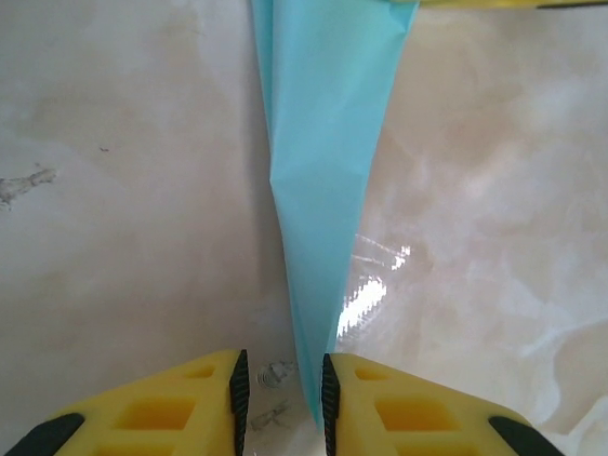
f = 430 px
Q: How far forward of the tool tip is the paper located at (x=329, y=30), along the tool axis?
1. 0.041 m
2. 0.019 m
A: 1.
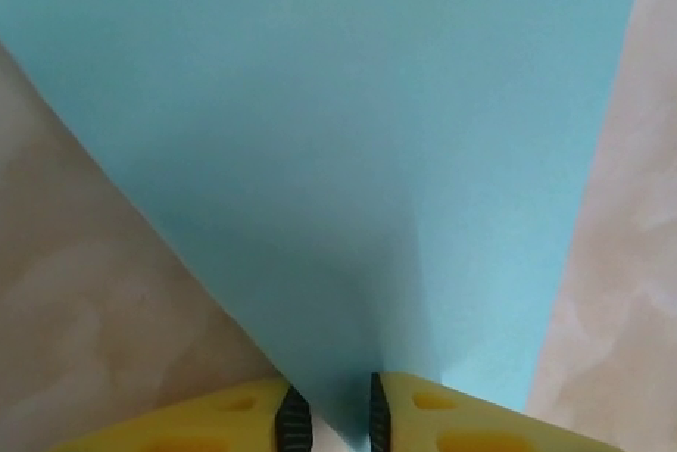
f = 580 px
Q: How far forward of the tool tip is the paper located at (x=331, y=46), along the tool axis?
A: 0.015 m
